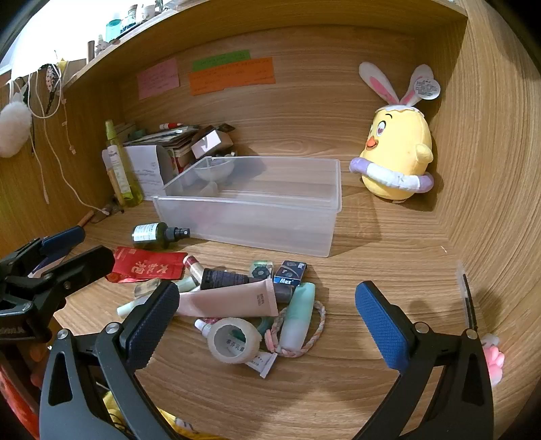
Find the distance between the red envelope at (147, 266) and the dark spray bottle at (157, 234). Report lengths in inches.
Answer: The red envelope at (147, 266) and the dark spray bottle at (157, 234) are 1.9 in apart.
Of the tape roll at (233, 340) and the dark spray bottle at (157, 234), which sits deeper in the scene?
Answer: Between the tape roll at (233, 340) and the dark spray bottle at (157, 234), the object deeper in the scene is the dark spray bottle.
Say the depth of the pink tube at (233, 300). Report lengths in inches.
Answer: The pink tube at (233, 300) has a depth from the camera of 6.7 in.
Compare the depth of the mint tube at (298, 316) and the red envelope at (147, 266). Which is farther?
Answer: Comparing the red envelope at (147, 266) and the mint tube at (298, 316), the more distant object is the red envelope.
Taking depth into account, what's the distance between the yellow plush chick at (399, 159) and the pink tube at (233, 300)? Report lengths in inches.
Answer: The distance separating the yellow plush chick at (399, 159) and the pink tube at (233, 300) is roughly 11.9 in.
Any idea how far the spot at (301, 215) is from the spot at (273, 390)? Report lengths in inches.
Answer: distance from the spot at (301, 215) to the spot at (273, 390) is roughly 6.9 in
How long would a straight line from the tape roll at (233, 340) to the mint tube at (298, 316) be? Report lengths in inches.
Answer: The real-world distance between the tape roll at (233, 340) and the mint tube at (298, 316) is approximately 2.4 in.
